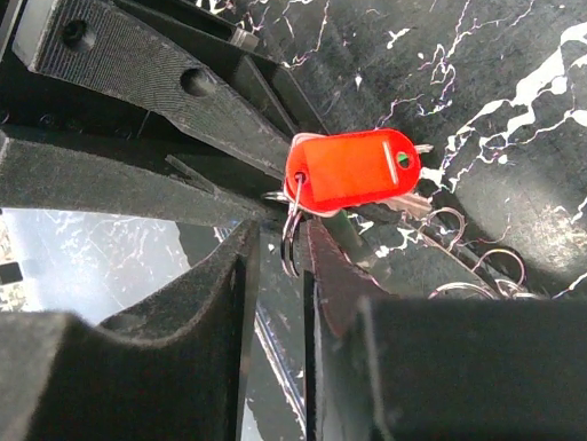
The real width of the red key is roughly 0.023 meters.
